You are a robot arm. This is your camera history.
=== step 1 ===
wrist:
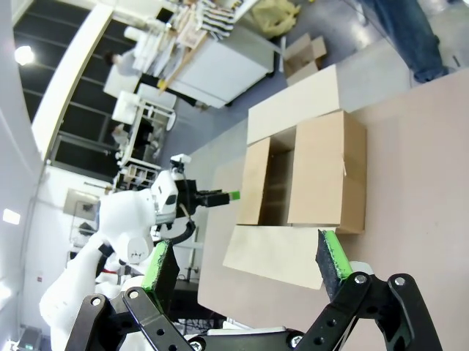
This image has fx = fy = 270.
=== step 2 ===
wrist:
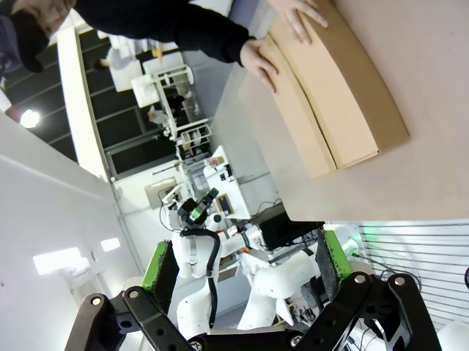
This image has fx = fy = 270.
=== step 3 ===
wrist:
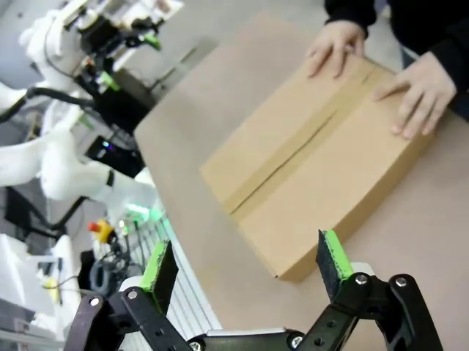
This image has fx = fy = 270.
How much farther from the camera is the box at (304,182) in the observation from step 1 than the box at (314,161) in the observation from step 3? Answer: 0.20 meters
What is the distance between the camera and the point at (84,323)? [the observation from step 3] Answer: 0.08 meters
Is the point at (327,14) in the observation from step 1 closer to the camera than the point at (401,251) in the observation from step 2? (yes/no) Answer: no
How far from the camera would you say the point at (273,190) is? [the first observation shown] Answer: 0.82 meters
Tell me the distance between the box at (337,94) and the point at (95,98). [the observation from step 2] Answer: 6.16 meters
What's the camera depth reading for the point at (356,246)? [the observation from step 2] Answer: 0.88 meters
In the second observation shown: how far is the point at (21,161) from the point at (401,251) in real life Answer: 3.01 meters
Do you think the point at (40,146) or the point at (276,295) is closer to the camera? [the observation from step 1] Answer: the point at (276,295)
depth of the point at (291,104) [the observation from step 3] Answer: 0.43 meters
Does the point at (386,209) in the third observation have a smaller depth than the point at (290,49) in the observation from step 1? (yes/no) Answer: yes
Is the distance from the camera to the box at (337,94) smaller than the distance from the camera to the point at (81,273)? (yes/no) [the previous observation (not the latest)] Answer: yes
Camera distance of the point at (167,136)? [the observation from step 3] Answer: 0.75 meters
